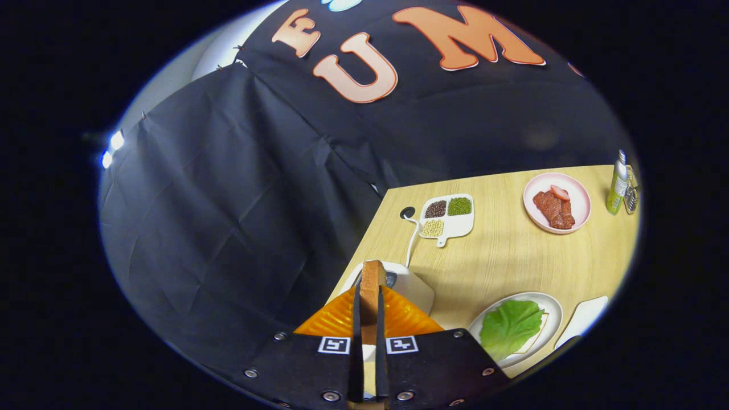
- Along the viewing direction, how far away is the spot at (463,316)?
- 29.2cm
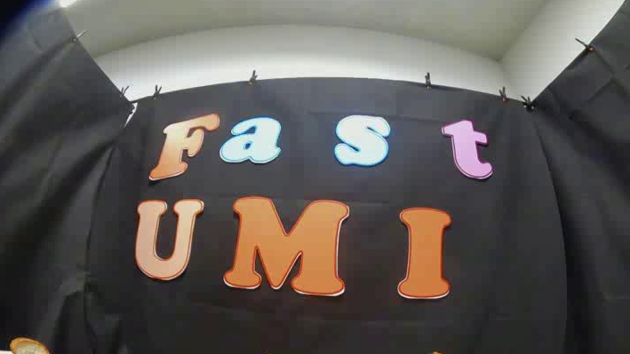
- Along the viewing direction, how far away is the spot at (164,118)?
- 136.3cm
